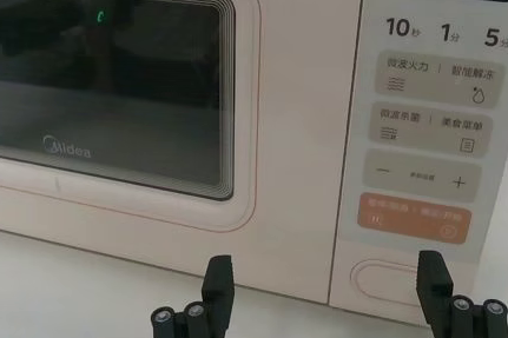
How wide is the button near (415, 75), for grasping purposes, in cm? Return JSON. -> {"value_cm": 2.1}
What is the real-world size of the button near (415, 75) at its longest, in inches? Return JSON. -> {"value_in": 2.3}
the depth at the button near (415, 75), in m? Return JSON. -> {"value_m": 0.221}
